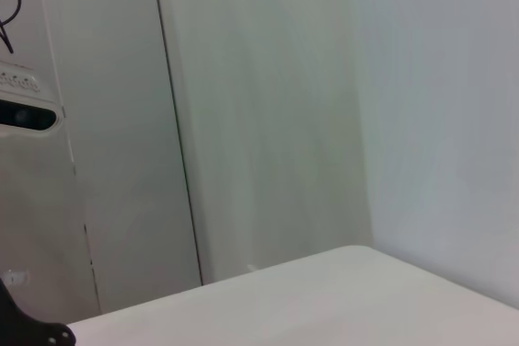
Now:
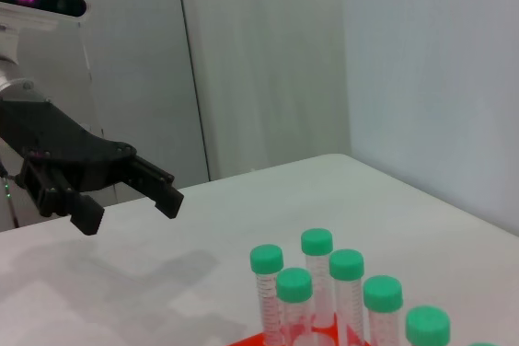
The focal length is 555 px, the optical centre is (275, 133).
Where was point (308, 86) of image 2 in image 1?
[312, 171]
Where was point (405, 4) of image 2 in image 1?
[435, 65]
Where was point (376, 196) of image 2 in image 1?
[416, 300]
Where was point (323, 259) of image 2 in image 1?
out of view
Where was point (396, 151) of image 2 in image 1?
[432, 241]
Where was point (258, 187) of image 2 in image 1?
[265, 292]
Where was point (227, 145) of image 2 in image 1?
[222, 240]
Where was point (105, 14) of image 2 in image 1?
[91, 104]
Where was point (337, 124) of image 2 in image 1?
[346, 212]
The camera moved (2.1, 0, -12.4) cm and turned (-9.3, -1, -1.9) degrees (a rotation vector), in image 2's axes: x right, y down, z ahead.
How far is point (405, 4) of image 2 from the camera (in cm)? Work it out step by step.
Match in image 1: (435, 65)
Lens distortion: small
Without the rotation = (435, 65) rotated by (9.3, 1, 1.9) degrees = (455, -24)
Parallax in x = 455 − 405 = 50 px
Pixels from centre = 455 − 275 = 180 px
Depth = (focal length × move right − pixels from centre × move ahead) / parallax = (555 × 2.1 − 180 × (-12.4)) / 50 = (1165.5 − (-2232)) / 50 = 3397.5 / 50 = 68.0 cm
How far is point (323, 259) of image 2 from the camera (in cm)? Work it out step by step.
Match in image 1: out of view, so can't triangulate
Depth by eye ≈ 40.7 cm
